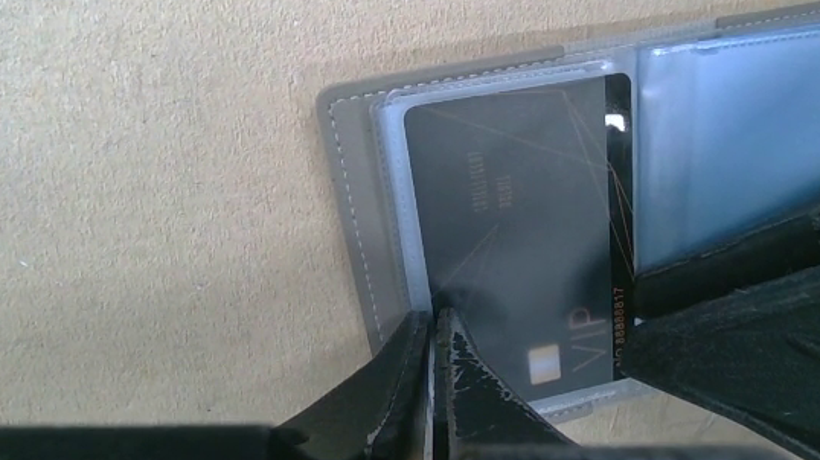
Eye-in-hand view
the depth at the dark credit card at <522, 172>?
14.4 cm

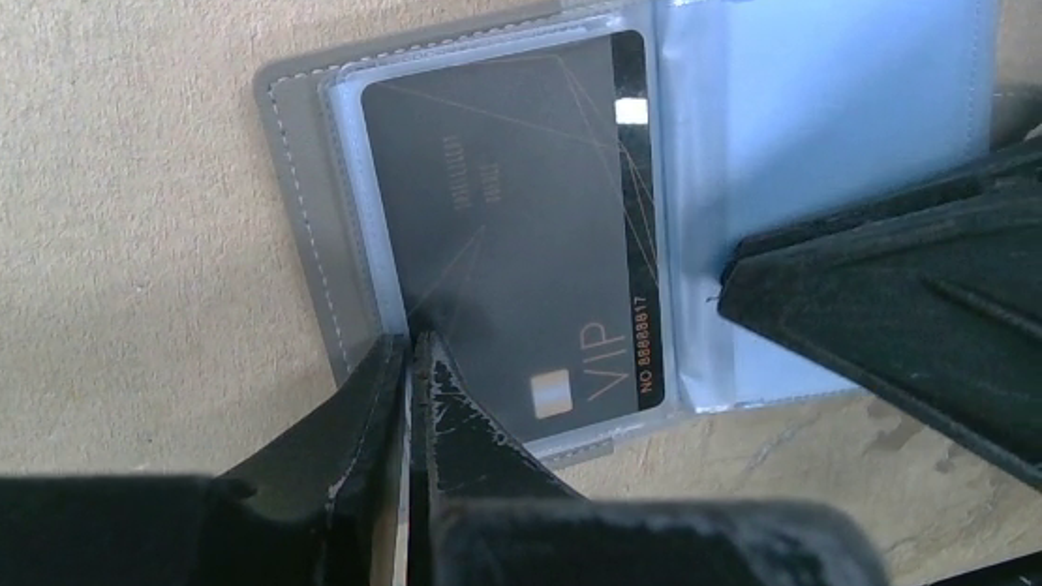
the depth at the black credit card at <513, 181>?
14.5 cm

